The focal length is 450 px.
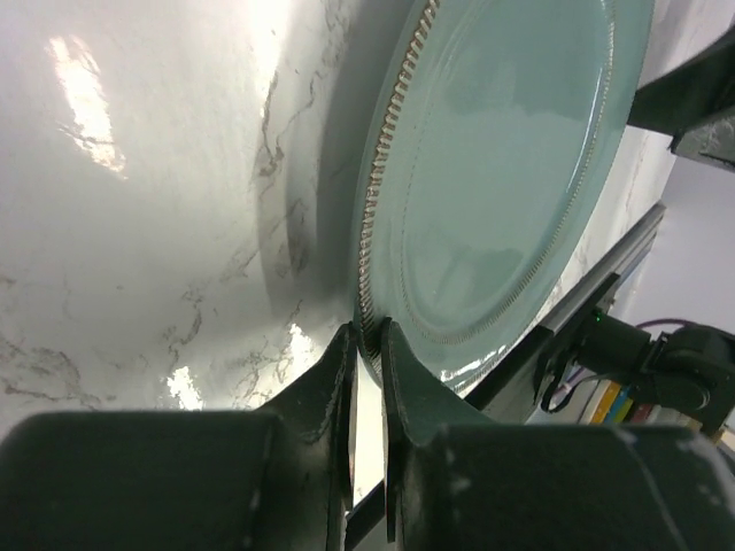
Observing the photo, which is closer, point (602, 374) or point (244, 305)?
point (244, 305)

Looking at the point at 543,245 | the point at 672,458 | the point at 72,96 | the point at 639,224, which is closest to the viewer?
the point at 672,458

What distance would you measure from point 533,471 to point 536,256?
0.25m

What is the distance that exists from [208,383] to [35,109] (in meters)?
0.08

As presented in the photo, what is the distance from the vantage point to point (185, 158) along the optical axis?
0.318 feet

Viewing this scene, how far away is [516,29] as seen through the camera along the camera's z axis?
0.16m

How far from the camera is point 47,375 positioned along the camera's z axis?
9.3cm

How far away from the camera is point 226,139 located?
0.10m

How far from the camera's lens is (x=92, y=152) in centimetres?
8.3

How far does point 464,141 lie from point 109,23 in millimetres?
119

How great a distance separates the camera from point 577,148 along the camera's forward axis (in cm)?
25.1

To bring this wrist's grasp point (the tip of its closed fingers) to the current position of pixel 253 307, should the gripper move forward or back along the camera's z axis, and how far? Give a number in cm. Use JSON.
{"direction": "back", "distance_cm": 2.1}

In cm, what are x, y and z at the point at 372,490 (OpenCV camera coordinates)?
(-0.1, 11.9, 25.0)

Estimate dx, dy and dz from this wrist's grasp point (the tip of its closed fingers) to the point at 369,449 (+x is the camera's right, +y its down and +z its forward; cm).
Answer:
(-0.1, 6.8, 7.6)

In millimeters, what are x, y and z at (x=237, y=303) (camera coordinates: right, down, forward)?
(-38, 7, 124)

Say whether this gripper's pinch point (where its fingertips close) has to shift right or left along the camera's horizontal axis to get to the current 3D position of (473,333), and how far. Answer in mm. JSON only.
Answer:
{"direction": "right", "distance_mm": 53}

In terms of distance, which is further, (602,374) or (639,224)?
(639,224)

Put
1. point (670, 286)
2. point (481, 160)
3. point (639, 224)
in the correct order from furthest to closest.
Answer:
point (670, 286), point (639, 224), point (481, 160)

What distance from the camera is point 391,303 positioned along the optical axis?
0.518 feet

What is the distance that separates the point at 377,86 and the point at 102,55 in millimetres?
74

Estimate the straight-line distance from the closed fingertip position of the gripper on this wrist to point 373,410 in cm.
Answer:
7.6

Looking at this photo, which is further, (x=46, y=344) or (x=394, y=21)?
(x=394, y=21)

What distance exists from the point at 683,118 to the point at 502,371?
0.723 ft

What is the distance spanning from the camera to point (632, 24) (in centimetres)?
22.7

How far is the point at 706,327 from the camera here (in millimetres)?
425

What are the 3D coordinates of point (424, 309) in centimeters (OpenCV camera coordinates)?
(2.1, 1.4, 19.0)

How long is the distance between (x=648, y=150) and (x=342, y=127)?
1.353 ft
